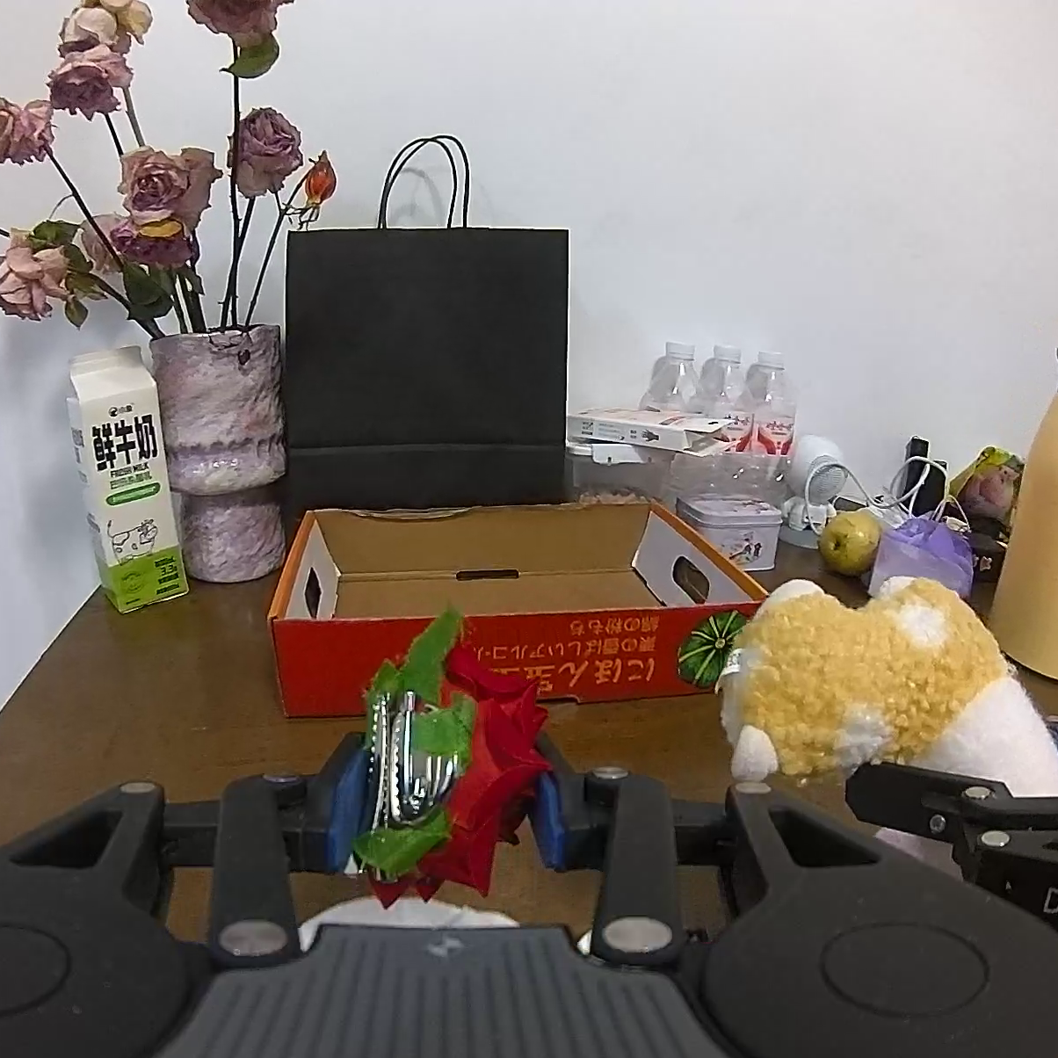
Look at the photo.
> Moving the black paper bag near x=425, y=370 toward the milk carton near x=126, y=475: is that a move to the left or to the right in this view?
left
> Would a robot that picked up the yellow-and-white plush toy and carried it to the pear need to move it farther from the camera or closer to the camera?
farther
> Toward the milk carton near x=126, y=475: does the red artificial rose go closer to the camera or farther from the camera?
farther
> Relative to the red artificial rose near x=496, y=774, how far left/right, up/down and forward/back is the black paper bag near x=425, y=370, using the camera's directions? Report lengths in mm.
left 28 mm, up 225 mm, forward 439 mm
